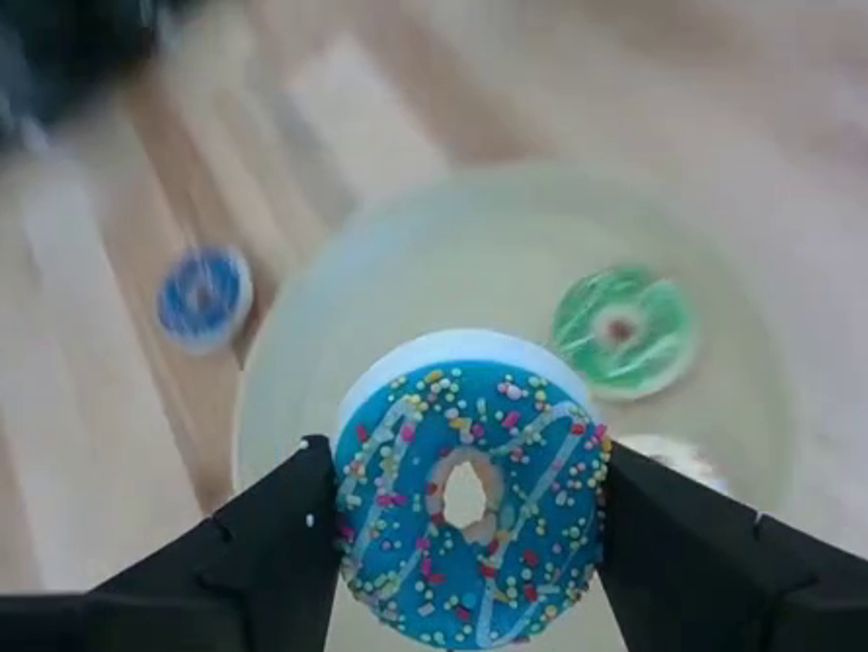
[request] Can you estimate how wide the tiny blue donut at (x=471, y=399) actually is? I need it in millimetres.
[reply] 38 mm
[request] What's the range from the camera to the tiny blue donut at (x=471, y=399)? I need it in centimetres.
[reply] 8.9 cm
